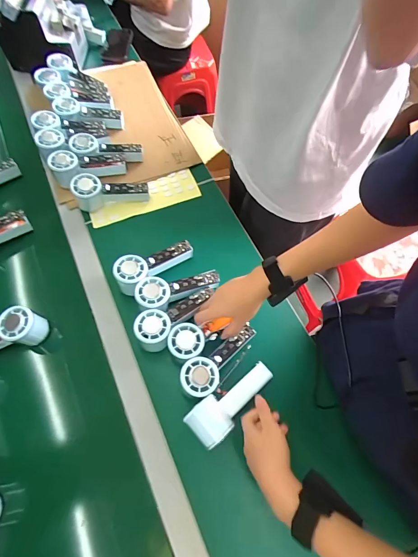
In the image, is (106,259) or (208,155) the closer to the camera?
(106,259)

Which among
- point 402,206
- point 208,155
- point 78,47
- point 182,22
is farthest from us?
point 208,155

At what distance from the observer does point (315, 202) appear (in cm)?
61.5

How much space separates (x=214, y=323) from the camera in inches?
20.07

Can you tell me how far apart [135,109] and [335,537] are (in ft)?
2.767

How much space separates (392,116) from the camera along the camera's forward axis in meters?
0.521

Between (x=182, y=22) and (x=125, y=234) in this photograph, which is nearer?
(x=125, y=234)

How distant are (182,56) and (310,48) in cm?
91.1

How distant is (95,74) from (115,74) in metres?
0.050

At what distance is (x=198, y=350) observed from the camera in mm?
483

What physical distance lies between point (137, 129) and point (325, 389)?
657 mm

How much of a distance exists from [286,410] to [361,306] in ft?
0.693

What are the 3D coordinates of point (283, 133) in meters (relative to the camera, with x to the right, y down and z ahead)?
(0.131, -0.255, 0.552)

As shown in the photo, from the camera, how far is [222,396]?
1.584ft

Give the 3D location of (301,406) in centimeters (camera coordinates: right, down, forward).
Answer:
(15.1, 20.9, 51.2)

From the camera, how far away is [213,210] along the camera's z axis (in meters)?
0.667

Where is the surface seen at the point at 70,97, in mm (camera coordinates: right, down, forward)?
(-310, -404, 699)

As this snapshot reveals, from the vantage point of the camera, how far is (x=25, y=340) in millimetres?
513

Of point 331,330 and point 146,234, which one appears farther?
point 146,234

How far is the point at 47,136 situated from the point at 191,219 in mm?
336

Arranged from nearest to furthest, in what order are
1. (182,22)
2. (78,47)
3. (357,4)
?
(357,4) < (78,47) < (182,22)

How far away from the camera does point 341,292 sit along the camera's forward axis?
976 mm

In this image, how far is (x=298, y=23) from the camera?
1.431ft
